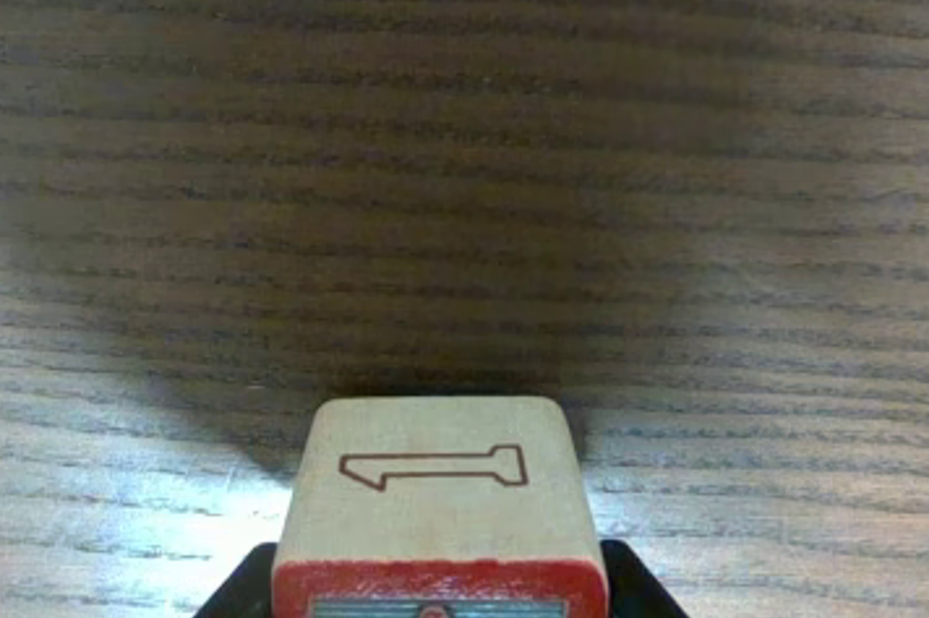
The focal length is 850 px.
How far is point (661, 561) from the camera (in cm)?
11.4
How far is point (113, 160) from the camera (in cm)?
9.5
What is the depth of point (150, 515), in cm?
11.0
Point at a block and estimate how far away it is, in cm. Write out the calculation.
Pixel: (442, 572)
Opposite edges: (275, 580), (604, 580)
Span in the image = 604 - 275 = 329 px
Actual span ≈ 2.9 cm
Depth = focal length · actual span / span in the image = 850 · 2.9 / 329 = 7.5 cm
